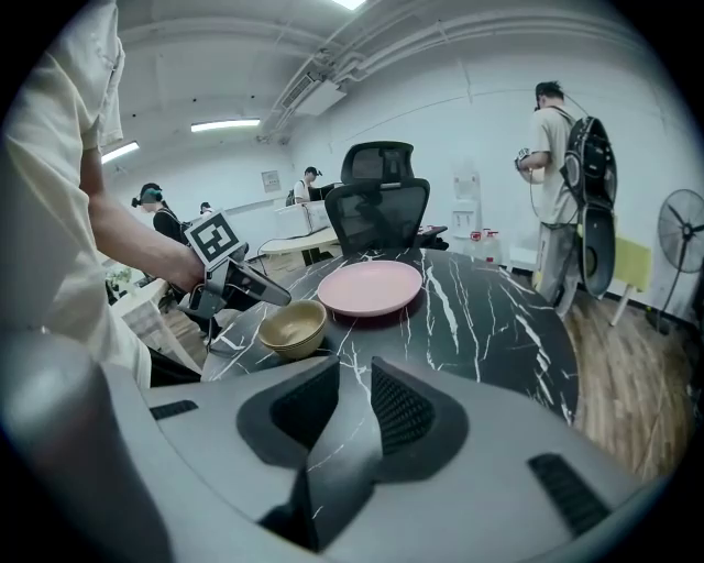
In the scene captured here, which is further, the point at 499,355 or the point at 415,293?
the point at 415,293

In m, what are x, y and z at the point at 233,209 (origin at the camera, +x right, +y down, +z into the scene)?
(-2.942, -1.714, 3.402)

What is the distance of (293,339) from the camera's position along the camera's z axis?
287 mm

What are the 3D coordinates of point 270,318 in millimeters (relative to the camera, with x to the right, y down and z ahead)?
(-153, 72, 282)

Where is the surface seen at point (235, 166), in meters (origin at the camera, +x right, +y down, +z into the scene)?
(-2.870, -2.752, 3.102)

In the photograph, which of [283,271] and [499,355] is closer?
[499,355]

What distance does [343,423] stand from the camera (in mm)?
156

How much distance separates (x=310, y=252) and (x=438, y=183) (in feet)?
5.955

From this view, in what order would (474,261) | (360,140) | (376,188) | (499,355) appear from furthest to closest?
(360,140) > (376,188) > (474,261) > (499,355)

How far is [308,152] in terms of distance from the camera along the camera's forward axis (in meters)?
3.334

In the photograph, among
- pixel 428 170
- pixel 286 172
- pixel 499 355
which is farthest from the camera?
pixel 286 172

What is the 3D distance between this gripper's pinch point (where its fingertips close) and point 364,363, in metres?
0.146

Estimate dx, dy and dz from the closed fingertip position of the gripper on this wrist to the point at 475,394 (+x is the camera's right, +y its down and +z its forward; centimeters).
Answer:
(5.9, -0.4, -5.3)

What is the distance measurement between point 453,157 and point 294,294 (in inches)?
89.47

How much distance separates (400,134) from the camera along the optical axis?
1.843 meters

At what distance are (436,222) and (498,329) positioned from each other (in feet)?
7.083

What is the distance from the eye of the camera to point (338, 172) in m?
2.970

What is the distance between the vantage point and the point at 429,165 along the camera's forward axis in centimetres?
178.1

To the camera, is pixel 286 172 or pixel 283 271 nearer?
pixel 283 271

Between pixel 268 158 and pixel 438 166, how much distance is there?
4173 mm

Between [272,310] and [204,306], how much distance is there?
0.209 meters

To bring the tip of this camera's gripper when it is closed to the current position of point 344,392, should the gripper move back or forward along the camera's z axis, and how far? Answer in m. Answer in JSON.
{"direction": "forward", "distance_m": 0.087}

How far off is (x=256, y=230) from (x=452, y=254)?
4.614 metres

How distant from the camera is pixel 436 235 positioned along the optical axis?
1306 mm

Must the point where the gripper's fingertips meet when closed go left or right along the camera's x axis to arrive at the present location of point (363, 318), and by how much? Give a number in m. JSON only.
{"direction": "right", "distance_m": 0.027}

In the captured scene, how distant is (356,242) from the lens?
2.500ft

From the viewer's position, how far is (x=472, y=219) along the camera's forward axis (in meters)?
1.549
